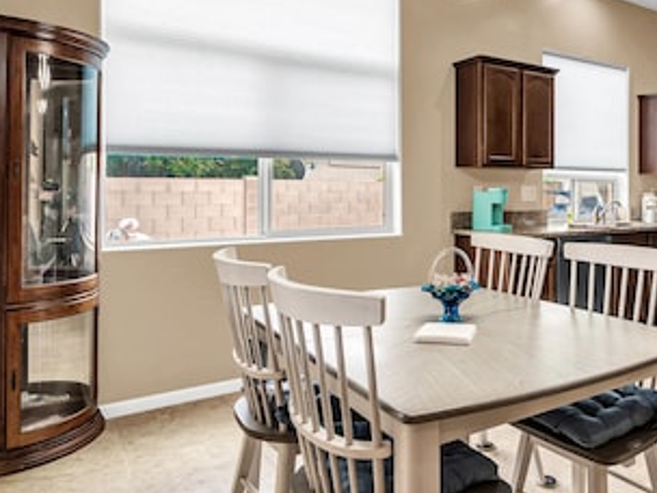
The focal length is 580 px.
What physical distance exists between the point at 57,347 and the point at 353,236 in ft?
5.67

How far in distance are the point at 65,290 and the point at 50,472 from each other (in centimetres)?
77

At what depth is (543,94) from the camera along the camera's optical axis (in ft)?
14.4

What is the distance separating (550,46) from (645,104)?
57.0 inches

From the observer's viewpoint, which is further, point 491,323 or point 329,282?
point 329,282

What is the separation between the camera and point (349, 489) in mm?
1439

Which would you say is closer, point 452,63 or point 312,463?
point 312,463

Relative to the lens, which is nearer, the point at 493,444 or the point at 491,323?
the point at 491,323

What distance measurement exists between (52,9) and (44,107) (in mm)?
677

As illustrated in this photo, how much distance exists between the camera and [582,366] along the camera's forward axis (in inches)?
58.4

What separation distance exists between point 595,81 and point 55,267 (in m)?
4.67

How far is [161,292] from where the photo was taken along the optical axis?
3546 mm

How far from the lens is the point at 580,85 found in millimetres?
5072

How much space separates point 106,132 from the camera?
3.39 m

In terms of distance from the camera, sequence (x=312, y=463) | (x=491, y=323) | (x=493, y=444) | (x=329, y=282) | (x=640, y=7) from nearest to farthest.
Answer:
(x=312, y=463)
(x=491, y=323)
(x=493, y=444)
(x=329, y=282)
(x=640, y=7)

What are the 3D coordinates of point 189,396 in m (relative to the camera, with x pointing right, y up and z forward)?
(-0.73, -0.83, 3.65)

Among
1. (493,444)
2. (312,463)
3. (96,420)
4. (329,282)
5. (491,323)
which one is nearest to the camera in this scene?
(312,463)

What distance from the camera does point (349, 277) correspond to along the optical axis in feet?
13.1

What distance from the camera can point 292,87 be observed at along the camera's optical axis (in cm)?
377

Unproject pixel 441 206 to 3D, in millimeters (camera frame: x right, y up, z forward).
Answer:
(877, 309, 4293)

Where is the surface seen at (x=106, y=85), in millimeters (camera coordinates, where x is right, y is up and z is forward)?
(-1131, 880, 3370)

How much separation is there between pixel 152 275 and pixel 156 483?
1.16 meters

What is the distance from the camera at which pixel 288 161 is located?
12.6ft
